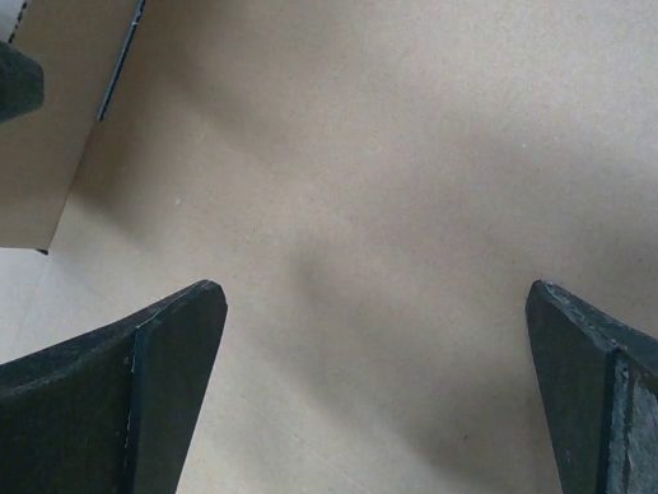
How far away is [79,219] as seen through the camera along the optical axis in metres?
0.243

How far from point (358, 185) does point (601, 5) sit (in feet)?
0.287

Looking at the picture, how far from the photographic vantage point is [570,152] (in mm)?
144

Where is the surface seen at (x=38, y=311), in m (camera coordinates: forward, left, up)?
(0.254, 0.123, -0.027)

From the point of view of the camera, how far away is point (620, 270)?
13.7cm

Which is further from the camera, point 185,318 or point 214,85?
point 214,85

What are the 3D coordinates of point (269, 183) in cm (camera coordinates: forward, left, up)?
(19.4, 2.0, 2.2)

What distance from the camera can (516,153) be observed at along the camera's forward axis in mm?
151

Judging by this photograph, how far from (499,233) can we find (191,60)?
13.5 cm

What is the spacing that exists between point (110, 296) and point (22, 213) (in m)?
0.047

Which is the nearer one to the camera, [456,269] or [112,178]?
[456,269]

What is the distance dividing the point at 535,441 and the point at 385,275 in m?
0.064

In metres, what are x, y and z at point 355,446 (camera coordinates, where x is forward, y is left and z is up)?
(0.175, -0.009, -0.063)

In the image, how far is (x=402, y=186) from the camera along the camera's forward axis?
0.554 feet

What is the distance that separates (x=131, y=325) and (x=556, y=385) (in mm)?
91

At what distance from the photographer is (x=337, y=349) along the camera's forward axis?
0.179 metres

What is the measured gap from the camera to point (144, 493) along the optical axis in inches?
4.36

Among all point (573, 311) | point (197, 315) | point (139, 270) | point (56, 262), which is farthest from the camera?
point (56, 262)

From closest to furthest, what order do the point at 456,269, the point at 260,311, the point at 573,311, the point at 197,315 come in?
the point at 573,311 < the point at 197,315 < the point at 456,269 < the point at 260,311

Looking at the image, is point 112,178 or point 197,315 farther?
point 112,178

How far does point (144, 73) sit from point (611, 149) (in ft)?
0.582

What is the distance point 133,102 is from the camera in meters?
0.229

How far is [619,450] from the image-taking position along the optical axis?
87 mm
